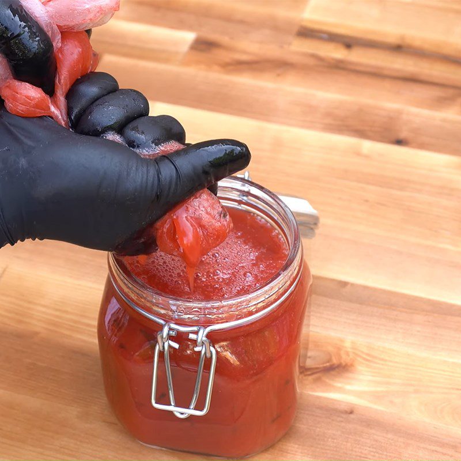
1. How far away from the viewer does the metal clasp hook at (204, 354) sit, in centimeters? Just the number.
58.4
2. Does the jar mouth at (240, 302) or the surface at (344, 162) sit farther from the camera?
surface at (344, 162)
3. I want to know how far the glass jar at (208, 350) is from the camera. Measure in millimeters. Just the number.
588
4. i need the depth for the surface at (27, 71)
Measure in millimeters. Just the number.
528
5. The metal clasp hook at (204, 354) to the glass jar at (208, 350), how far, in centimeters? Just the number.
0.5
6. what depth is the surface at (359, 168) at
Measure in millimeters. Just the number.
814
